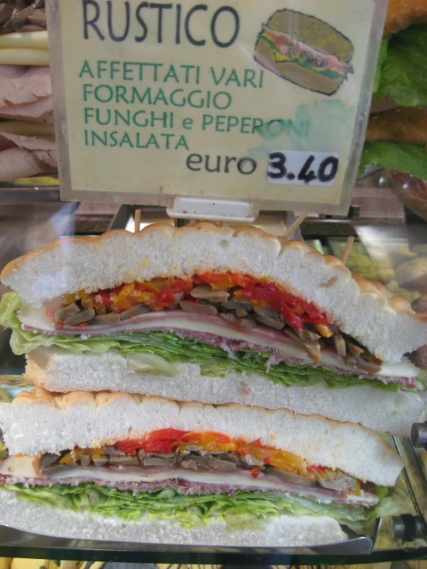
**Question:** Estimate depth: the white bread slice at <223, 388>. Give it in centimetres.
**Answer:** 25.5 cm

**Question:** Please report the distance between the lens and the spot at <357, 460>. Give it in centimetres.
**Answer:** 26.6 cm

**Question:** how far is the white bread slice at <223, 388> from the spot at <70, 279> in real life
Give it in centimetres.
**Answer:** 7.3 cm

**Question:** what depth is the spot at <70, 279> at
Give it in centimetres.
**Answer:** 23.2 cm

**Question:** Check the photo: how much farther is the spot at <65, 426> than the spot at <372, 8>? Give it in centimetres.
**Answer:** 7.4 cm

